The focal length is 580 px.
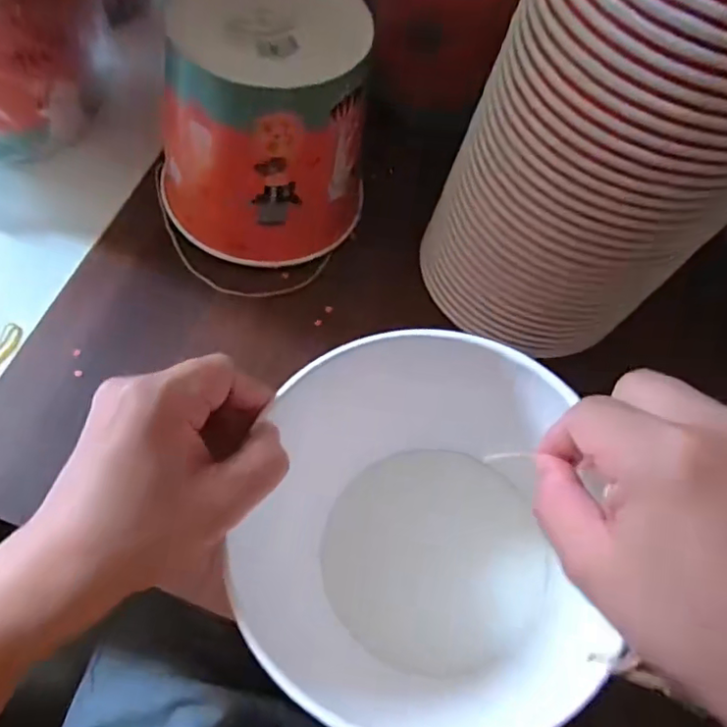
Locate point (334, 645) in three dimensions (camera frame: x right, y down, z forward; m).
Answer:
(-0.017, 0.163, 0.322)

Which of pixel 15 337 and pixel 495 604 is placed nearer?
pixel 495 604

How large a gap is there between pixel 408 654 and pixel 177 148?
358 mm

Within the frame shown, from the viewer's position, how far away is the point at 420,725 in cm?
30.8

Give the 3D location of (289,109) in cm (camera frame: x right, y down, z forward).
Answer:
(-4.6, -15.3, 36.8)

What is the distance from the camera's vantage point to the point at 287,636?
0.32 m

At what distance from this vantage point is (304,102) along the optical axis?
369 millimetres

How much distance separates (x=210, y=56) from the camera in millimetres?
356

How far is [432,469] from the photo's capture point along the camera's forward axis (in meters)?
0.35

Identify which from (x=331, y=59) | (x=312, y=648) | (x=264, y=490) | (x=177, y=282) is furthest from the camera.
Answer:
(x=177, y=282)

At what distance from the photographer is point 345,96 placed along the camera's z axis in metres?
0.38

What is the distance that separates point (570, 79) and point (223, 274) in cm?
25.4

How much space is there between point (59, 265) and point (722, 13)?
448 millimetres

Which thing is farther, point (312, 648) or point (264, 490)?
point (312, 648)

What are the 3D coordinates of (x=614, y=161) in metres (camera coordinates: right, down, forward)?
(0.143, -0.114, 0.364)

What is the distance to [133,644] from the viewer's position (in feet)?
1.65

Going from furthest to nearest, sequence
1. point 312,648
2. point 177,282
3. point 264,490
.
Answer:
1. point 177,282
2. point 312,648
3. point 264,490

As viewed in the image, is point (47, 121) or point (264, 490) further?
point (47, 121)

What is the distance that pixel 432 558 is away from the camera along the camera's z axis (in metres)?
0.34

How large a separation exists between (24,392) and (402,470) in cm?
25.8

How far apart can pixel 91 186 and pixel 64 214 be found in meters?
0.04

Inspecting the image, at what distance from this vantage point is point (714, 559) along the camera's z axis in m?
0.17

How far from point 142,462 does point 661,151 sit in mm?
321
